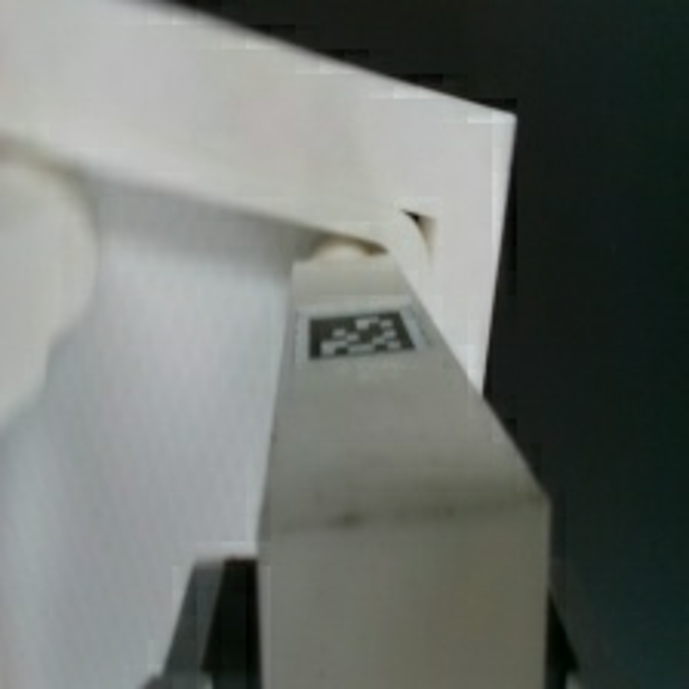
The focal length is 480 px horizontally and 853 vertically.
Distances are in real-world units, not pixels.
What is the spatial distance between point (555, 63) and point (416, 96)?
0.200ft

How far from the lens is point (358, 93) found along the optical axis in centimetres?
14.4

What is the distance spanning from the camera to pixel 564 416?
7.45 inches

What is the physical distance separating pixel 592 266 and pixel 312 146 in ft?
0.360

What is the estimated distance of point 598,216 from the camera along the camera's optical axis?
7.10 inches

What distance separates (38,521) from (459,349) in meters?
0.159

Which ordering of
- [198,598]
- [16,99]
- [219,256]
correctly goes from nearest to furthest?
[198,598] → [16,99] → [219,256]

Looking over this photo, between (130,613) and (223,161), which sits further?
(130,613)

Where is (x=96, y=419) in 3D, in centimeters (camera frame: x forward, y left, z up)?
(17.9, 9.3, -1.7)

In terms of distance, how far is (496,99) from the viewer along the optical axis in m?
0.173

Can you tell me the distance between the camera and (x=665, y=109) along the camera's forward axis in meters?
0.176

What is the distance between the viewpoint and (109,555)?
18.6 centimetres

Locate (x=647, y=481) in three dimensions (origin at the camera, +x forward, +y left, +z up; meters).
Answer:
(0.194, -0.119, -0.032)

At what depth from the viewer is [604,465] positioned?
19.3cm

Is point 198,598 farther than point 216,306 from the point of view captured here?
No

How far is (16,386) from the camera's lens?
13.4 centimetres

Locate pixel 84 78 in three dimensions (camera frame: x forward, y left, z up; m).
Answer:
(0.140, 0.076, 0.042)

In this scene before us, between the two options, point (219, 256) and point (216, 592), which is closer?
point (216, 592)

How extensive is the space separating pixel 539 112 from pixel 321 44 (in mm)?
79

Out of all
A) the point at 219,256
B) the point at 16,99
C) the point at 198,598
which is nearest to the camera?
the point at 198,598

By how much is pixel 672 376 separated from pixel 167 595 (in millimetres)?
202

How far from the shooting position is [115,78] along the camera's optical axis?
0.140 m
